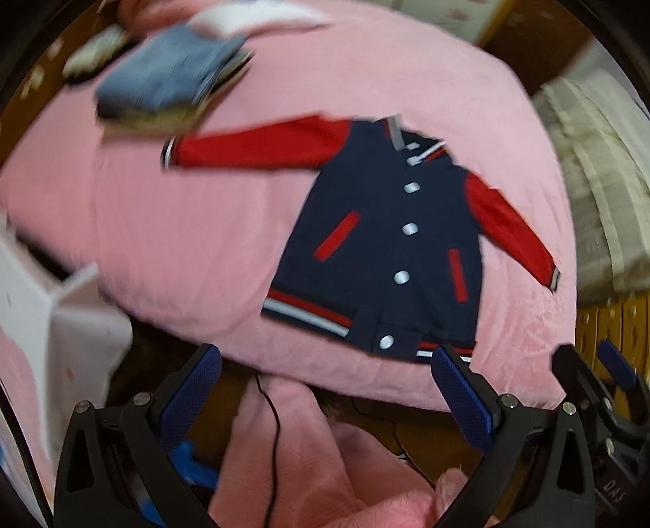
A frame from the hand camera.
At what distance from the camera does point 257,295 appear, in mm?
Around 335 mm
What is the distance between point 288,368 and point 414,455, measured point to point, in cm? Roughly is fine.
Around 80 cm
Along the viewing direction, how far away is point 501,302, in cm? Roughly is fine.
Around 37 cm
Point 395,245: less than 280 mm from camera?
Nope
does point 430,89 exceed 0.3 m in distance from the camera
Yep
